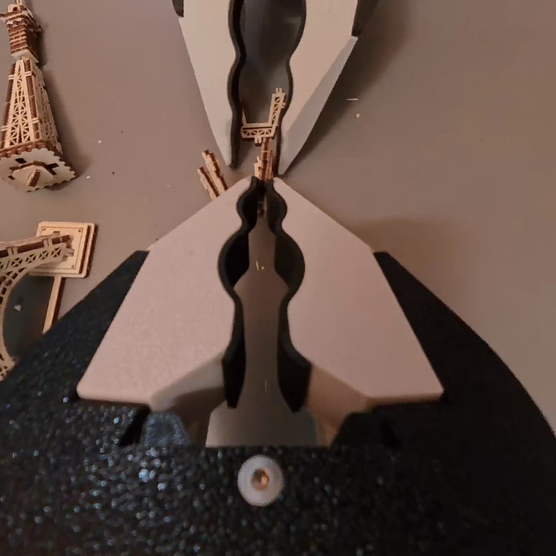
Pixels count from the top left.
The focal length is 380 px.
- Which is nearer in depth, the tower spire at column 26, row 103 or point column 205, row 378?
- point column 205, row 378
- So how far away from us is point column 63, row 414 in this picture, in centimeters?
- 6.4 centimeters
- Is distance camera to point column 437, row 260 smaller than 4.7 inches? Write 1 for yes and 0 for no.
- 0
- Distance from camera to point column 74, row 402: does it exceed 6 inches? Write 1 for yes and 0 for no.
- 0
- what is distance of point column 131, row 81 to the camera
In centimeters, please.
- 18.3 centimeters
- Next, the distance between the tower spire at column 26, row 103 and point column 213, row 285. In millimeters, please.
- 151 millimeters
